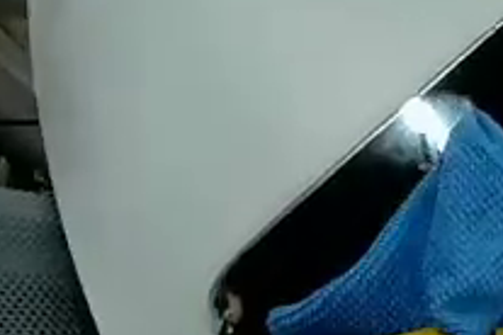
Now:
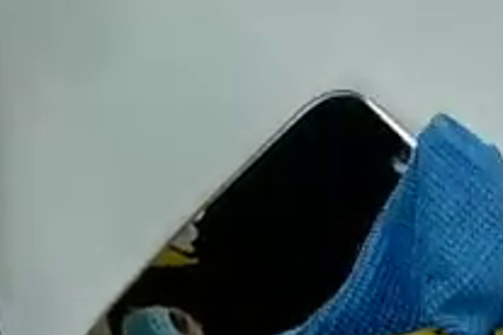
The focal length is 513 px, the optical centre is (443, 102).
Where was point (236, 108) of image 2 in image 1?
[405, 27]
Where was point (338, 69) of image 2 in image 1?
out of view
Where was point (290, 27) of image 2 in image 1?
out of view
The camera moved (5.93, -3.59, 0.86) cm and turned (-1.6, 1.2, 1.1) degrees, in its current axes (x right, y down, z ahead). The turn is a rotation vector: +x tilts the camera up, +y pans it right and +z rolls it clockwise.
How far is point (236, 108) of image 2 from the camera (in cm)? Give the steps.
In image 1: (405, 27)
Lens distortion: too large to triangulate
Estimated depth ≈ 18.4 cm
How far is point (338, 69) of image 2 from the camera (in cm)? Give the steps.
In image 1: out of view, so can't triangulate
Estimated depth ≈ 18.3 cm
